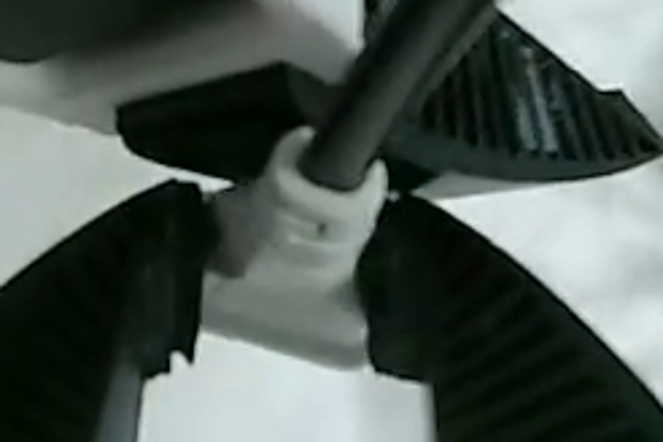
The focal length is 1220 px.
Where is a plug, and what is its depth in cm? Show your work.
Position in the image: (300, 270)
Endpoints: (220, 235), (362, 253)
Span in pixels = √((362 - 220)² + (253 - 235)²) = 143 px
Physical span ≈ 1.6 cm
Depth = focal length × physical span / span in pixels = 1220 × 1.6 / 143 = 13.7 cm
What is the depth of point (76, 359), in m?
0.105
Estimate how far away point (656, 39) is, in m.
0.295
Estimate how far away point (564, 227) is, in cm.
27.5
